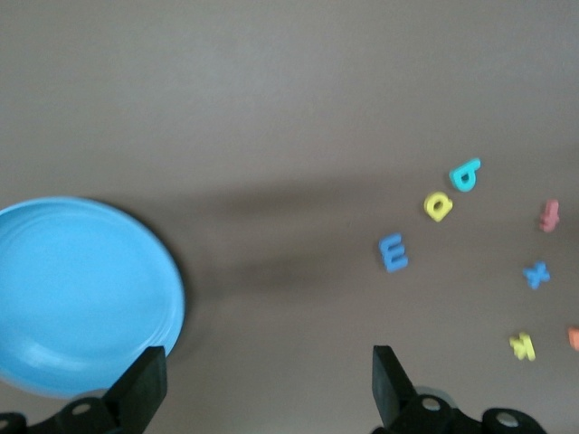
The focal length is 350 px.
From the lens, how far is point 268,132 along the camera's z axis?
330 mm

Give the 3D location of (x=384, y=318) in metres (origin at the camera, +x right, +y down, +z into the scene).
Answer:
(0.105, 0.110, 0.394)

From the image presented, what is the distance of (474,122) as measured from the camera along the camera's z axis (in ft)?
1.16

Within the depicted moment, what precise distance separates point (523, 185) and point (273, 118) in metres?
0.28

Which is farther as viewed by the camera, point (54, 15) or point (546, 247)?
point (546, 247)

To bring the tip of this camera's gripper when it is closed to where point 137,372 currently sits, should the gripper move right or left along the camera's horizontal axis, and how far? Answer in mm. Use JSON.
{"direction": "left", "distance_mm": 45}

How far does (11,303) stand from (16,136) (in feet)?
0.51

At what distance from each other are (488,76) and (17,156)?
1.467 ft

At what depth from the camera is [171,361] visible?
14.74 inches

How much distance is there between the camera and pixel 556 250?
40.1cm

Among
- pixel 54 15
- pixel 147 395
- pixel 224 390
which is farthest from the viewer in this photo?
pixel 224 390

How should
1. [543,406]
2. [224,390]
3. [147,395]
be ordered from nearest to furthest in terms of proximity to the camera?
[147,395]
[224,390]
[543,406]

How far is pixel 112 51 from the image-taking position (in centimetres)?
29.7

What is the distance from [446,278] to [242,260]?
227 mm

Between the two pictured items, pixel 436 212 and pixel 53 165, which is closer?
pixel 53 165

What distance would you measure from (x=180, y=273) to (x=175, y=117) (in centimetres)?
15.0

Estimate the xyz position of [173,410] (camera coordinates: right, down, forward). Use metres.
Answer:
(-0.133, 0.212, 0.389)

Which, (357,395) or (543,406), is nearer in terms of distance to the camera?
(357,395)

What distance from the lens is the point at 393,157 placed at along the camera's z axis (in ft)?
1.15

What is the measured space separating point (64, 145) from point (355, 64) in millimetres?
273

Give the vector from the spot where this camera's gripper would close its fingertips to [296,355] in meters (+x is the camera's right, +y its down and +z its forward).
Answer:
(0.015, 0.089, 0.227)

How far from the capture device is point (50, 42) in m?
0.29

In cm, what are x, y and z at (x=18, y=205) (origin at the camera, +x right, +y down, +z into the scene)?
(-23.0, -1.3, 29.2)

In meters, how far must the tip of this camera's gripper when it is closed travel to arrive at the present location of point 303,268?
0.20

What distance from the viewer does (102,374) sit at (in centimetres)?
34.8

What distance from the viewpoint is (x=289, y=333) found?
38.3cm

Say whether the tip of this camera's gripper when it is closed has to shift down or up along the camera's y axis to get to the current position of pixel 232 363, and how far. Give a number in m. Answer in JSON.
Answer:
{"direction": "down", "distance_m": 0.095}
